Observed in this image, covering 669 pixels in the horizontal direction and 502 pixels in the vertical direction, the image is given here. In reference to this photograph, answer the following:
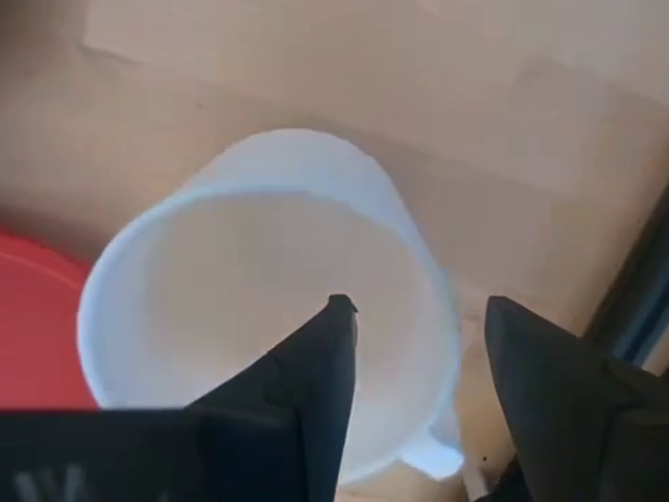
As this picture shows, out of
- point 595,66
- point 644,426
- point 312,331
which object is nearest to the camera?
point 644,426

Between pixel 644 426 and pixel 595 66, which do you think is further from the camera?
pixel 595 66

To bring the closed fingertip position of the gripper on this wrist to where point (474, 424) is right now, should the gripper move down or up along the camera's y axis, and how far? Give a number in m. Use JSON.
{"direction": "down", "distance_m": 0.074}

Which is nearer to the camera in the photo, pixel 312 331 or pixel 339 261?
pixel 312 331

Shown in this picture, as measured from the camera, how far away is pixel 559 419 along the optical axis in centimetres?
6.9

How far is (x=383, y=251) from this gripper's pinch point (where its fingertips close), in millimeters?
84

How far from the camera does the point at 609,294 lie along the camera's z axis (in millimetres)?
205

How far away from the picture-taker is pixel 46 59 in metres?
0.168

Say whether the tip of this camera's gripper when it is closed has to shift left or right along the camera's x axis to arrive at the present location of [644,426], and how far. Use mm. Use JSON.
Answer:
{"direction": "right", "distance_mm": 19}

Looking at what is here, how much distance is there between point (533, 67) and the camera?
0.169m

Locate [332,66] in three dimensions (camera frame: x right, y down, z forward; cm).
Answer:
(-0.1, -6.9, 16.9)

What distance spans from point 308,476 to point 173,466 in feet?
0.146

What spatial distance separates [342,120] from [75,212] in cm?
11.3

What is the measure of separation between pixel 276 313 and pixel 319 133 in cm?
7.9

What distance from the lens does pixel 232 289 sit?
19.1cm

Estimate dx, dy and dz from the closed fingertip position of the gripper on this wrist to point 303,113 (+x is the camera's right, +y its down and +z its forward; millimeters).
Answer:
(-31, -71, 68)

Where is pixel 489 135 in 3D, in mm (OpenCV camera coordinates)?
(63, -47, 179)

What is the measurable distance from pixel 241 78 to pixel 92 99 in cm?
5.5

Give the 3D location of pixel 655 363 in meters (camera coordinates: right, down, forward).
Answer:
(0.159, 0.055, 0.209)

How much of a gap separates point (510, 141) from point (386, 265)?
72 millimetres

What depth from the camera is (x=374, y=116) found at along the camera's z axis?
0.176 meters

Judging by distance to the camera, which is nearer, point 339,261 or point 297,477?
point 297,477

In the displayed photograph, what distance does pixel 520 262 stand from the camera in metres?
0.201

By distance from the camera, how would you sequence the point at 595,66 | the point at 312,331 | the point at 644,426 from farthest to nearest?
the point at 595,66, the point at 312,331, the point at 644,426

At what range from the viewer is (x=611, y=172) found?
18.5 centimetres

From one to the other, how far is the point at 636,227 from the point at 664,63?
70mm

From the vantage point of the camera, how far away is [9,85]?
17.1 cm
